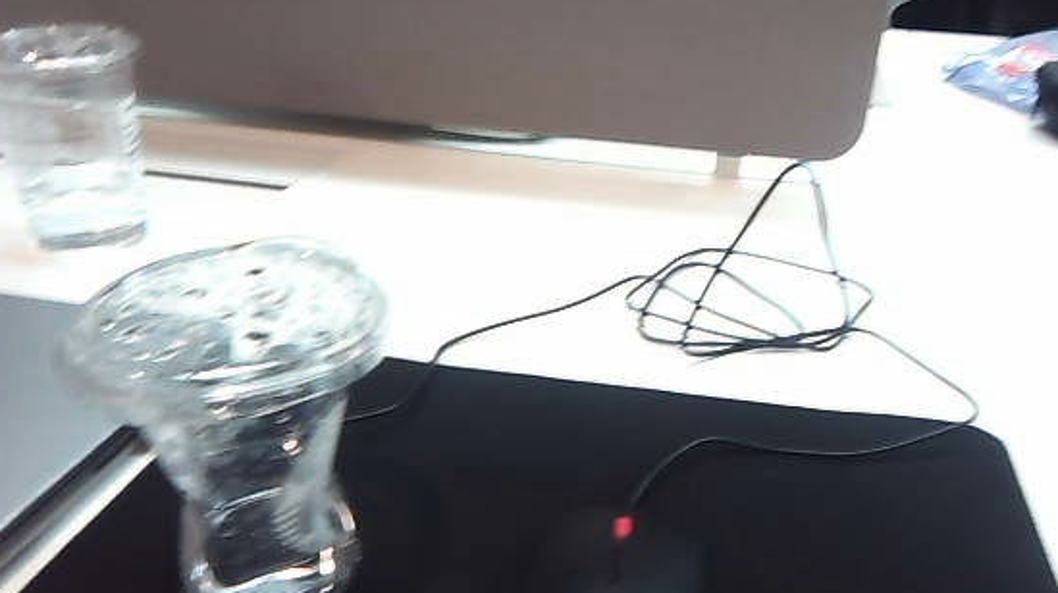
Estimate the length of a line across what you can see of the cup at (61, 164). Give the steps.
Actual size ≈ 13.3 cm
Edges: (55, 26), (66, 248)
Size in the image = √((66 - 55)² + (248 - 26)²) = 222 px
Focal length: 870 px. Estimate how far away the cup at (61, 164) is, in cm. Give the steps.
Distance = focal length · actual size / size in the image = 870 · 13.3 / 222 = 52.1 cm
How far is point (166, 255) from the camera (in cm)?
55.3
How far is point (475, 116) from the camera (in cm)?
73.2
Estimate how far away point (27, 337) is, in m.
0.42
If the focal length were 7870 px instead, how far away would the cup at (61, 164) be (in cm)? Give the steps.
Distance = focal length · actual size / size in the image = 7870 · 13.3 / 222 = 471.5 cm
